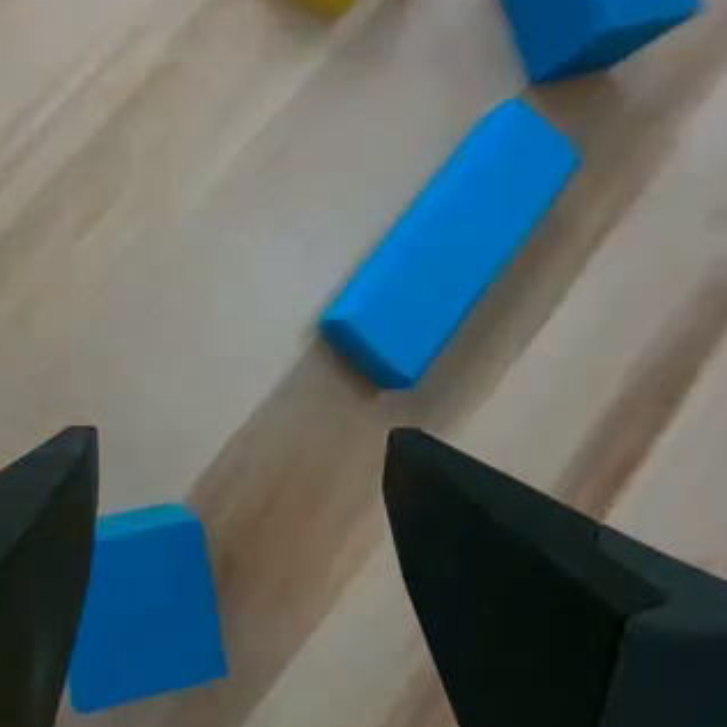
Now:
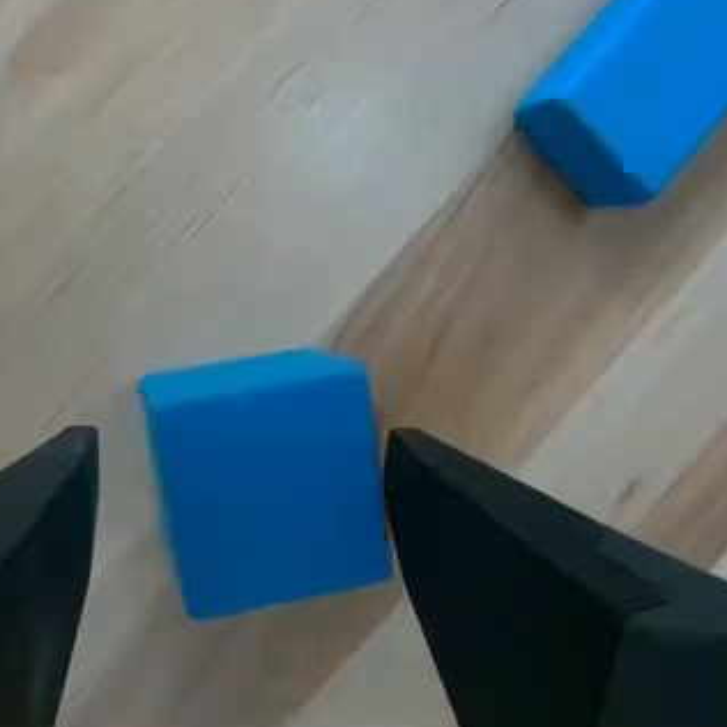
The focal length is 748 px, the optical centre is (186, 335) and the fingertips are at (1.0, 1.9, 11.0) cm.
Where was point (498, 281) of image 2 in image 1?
[314, 448]
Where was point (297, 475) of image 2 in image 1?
[155, 599]
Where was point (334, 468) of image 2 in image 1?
[189, 593]
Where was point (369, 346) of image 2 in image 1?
[219, 502]
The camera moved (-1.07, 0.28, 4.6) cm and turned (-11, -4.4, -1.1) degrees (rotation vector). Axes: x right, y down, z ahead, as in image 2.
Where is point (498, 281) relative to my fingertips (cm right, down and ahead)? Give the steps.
Same point in image 1: (314, 448)
Lens distortion: small
Without the rotation = (314, 448) rotated by (11, 4.4, 1.1) degrees = (372, 307)
Parallax in x = 372 - 498 = -126 px
Pixels from centre = 372 - 186 = 186 px
Depth = (focal length · move right - pixels from centre · move ahead) / parallax = (748 · (-1.07) - 186 · 4.6) / (-126) = (-800.36 - 855.6) / (-126) = -1655.96 / (-126) = 13.1 cm
Right of the camera = (x - centre x) · depth / focal length = (498 - 186) · 13.1 / 748 = 5.5 cm
Down from the camera = (y - centre y) · depth / focal length = (281 - 335) · 13.1 / 748 = -0.9 cm
From the fingertips = (right, down, depth) - fingertips = (5.5, -0.9, 13.1) - (1.0, 1.9, 11.0) = (4.5, -2.8, 2.1) cm
Would the fingertips close on that exact spot? no
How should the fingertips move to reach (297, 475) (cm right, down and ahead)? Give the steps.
Same point in image 1: (155, 599)
Lens distortion: small
Without the rotation = (155, 599) rotated by (11, 4.4, 1.1) degrees = (209, 446)
Parallax in x = 209 - 297 = -88 px
Pixels from centre = 209 - 186 = 23 px
Depth = (focal length · move right - pixels from centre · move ahead) / parallax = (748 · (-1.07) - 23 · 4.6) / (-88) = (-800.36 - 105.8) / (-88) = -906.16 / (-88) = 10.3 cm
Right of the camera = (x - centre x) · depth / focal length = (297 - 186) · 10.3 / 748 = 1.5 cm
Down from the camera = (y - centre y) · depth / focal length = (475 - 335) · 10.3 / 748 = 1.9 cm
From the fingertips = (right, down, depth) - fingertips = (1.5, 1.9, 10.3) - (1.0, 1.9, 11.0) = (0.5, 0.0, -0.7) cm
Would the fingertips close on that exact spot? yes
